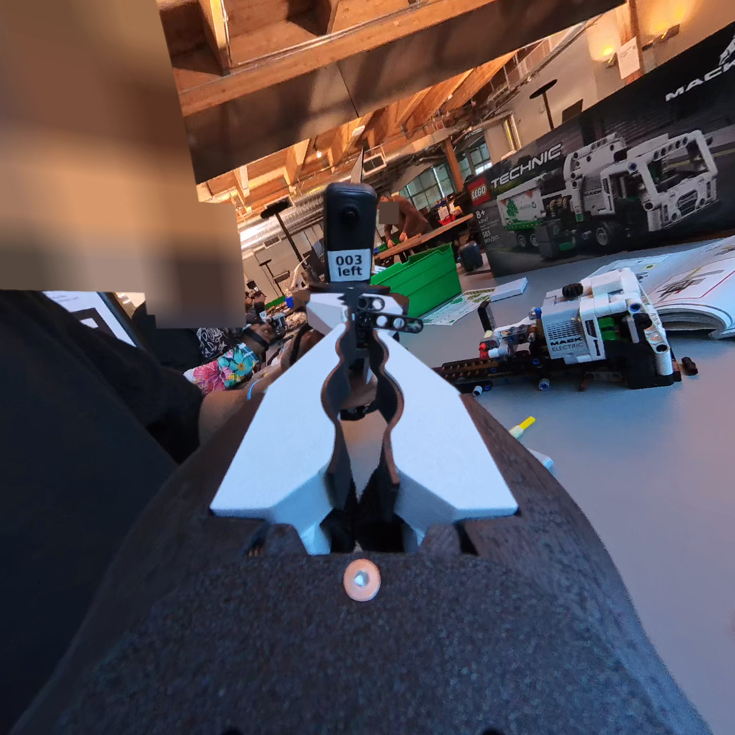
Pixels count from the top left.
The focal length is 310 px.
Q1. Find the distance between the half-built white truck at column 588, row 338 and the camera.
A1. I'd estimate 211 mm.

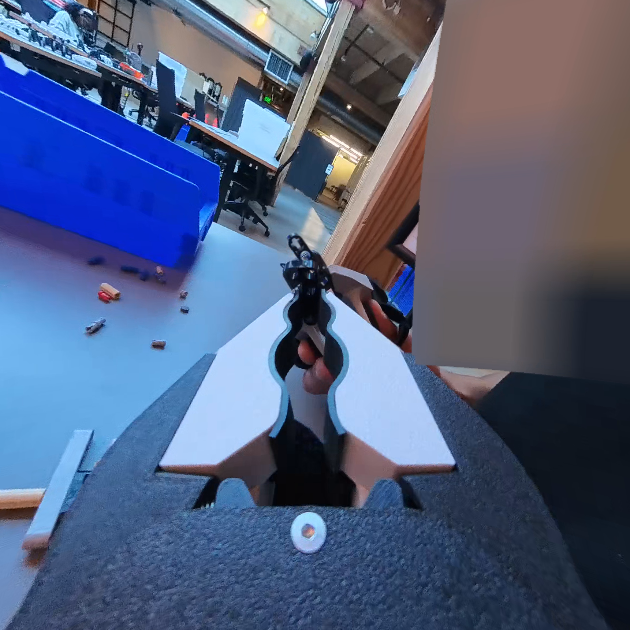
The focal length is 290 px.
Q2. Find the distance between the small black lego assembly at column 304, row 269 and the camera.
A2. I'd estimate 135 mm.

